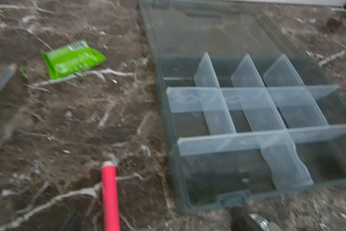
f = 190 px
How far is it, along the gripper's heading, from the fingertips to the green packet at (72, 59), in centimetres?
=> 23.0 cm along the approach axis.
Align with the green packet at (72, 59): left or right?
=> From what I can see, left.
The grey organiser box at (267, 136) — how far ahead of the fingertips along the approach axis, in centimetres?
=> 14.0 cm.
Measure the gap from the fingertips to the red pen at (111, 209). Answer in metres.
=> Estimated at 0.133 m.
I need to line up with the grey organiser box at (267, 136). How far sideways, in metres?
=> Just about 0.141 m to the right.
